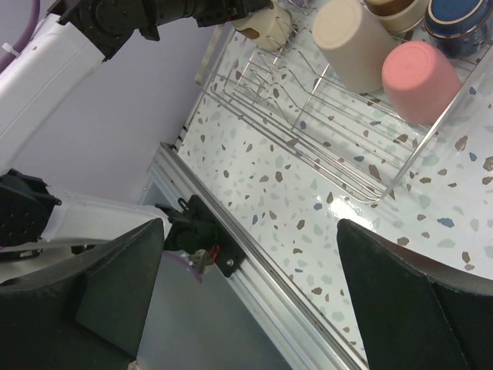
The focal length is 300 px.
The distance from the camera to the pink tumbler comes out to 0.304 m.
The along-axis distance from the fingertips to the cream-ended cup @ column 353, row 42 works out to 0.255 m.
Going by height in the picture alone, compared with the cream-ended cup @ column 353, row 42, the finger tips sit lower.
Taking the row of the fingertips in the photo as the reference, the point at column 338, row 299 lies below it.
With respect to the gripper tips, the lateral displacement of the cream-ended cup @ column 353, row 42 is 0.112 m right.
